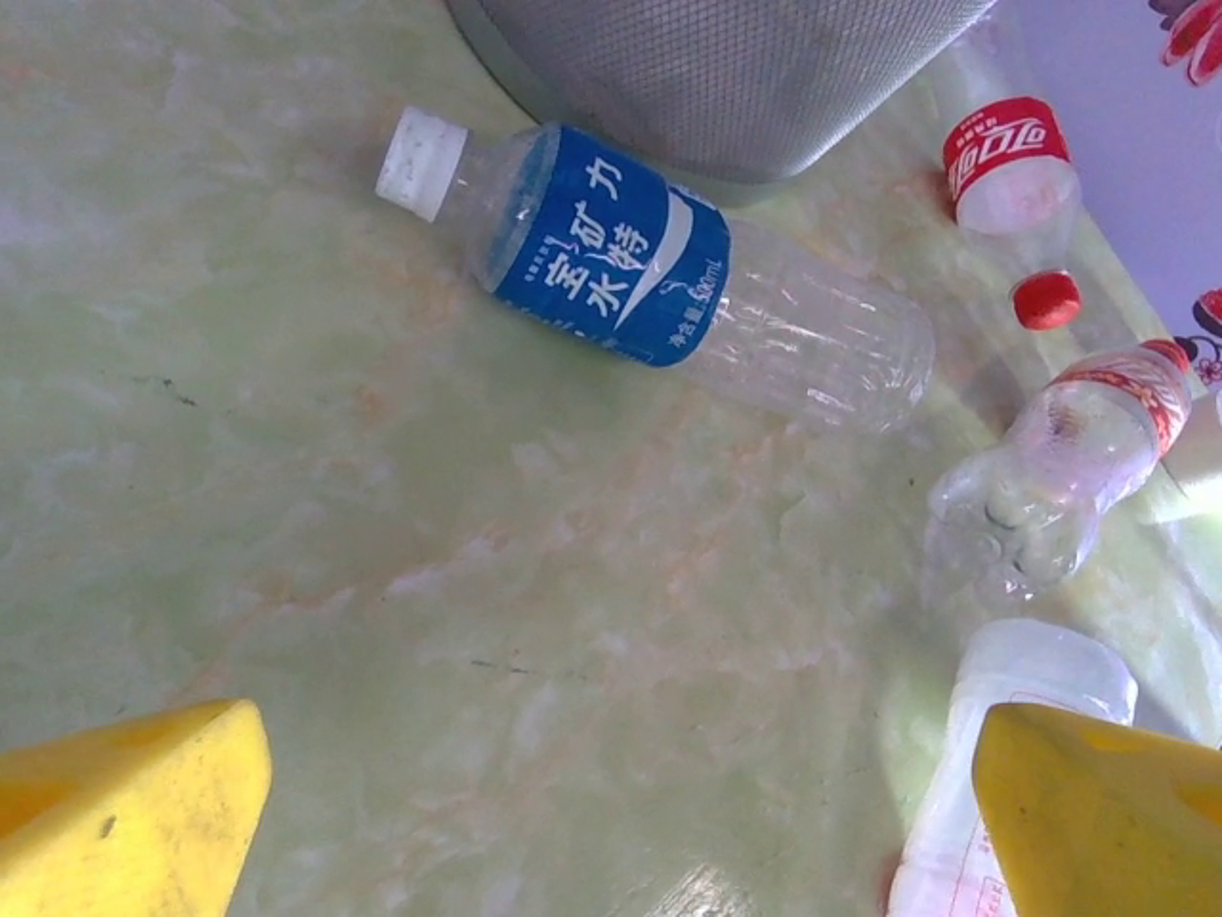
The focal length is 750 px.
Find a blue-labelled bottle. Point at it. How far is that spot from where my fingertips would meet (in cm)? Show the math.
Where the fingertips would meet: pixel (619, 692), depth ≈ 9.5 cm
Blue-labelled bottle: pixel (575, 234), depth ≈ 23.1 cm
Forward = object depth - fingertip depth = 23.1 - 9.5 = 13.6 cm
Right of the fingertips ≈ -1.2 cm
Down from the fingertips ≈ -9.9 cm
Distance = sqrt(forward^2 + right^2 + down^2) = sqrt(13.6^2 + (-1.2)^2 + (-9.9)^2) = 16.9 cm
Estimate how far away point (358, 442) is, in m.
0.230
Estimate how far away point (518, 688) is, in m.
0.224
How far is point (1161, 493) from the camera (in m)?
0.446
